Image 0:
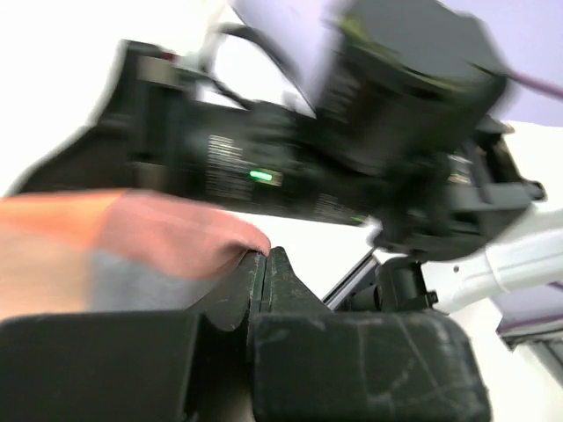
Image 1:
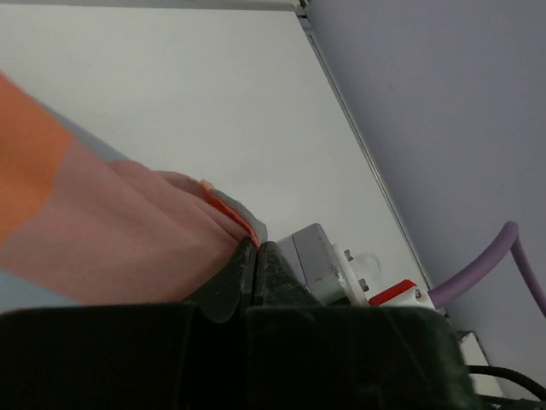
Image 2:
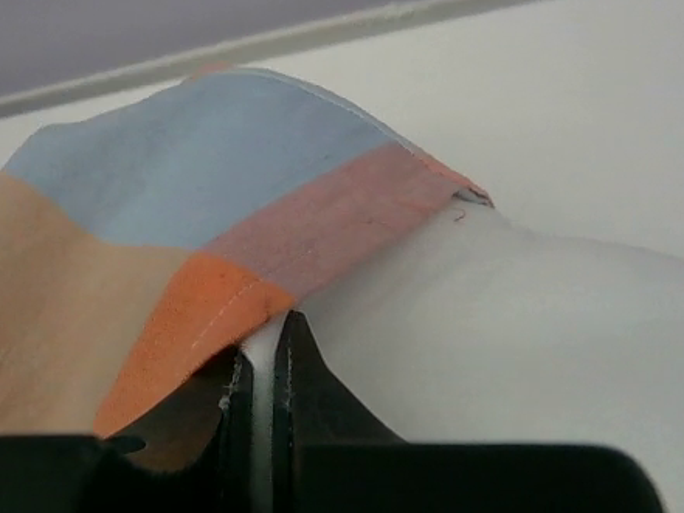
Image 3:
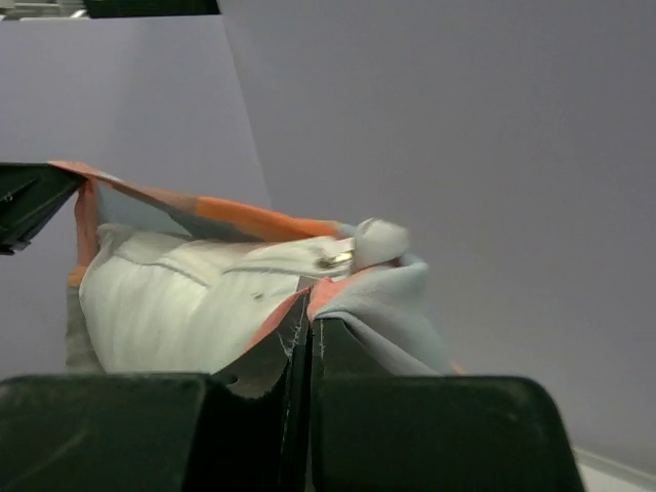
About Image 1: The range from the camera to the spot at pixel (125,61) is forty-four centimetres.
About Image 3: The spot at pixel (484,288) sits seventy-five centimetres from the camera.
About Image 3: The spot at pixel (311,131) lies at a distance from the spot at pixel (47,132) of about forty-six centimetres.
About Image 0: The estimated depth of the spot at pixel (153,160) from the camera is sixteen centimetres.
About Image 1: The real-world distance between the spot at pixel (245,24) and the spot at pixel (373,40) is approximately twenty-four centimetres.
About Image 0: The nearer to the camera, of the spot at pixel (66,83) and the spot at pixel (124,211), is the spot at pixel (124,211).
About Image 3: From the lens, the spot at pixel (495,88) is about fifty-seven centimetres away.
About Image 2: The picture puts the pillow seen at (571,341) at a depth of thirty-two centimetres.
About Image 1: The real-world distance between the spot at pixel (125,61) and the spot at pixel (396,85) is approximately forty-six centimetres.
